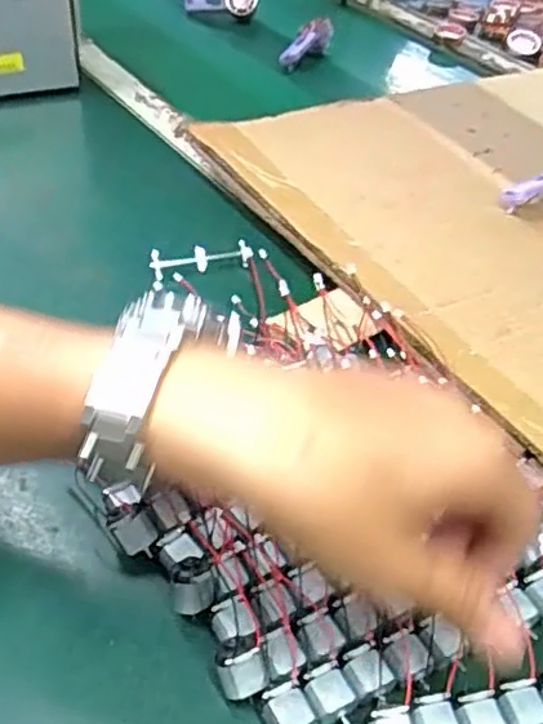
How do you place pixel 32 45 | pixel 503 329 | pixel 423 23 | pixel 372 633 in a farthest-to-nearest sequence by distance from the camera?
pixel 423 23 > pixel 32 45 > pixel 503 329 > pixel 372 633

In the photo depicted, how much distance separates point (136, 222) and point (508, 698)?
1.820 ft

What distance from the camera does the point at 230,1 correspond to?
3.317ft

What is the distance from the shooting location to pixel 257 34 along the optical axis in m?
0.997

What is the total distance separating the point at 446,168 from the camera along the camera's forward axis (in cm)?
65.8

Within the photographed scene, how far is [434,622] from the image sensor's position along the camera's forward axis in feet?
1.078

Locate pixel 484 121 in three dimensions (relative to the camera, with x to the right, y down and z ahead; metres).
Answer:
(0.193, -0.215, 0.706)

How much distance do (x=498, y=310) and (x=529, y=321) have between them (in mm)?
21

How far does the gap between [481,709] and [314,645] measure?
75mm

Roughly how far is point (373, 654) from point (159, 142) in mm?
538

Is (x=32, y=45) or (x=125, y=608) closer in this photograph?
(x=125, y=608)

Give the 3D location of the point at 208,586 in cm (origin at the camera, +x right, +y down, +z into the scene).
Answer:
(-2.9, 10.4, 33.6)

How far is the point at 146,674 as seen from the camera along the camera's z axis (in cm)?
32.0

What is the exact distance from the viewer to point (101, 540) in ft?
1.224

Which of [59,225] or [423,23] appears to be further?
[423,23]

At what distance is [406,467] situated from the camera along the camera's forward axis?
0.779ft

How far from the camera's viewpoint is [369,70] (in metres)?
0.918

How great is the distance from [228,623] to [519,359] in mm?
247

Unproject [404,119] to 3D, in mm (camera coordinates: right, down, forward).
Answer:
(119, -216, 701)

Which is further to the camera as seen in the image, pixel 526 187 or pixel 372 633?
pixel 526 187

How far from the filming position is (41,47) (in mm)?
721

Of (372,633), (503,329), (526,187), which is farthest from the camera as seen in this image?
(526,187)

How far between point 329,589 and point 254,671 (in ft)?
0.175
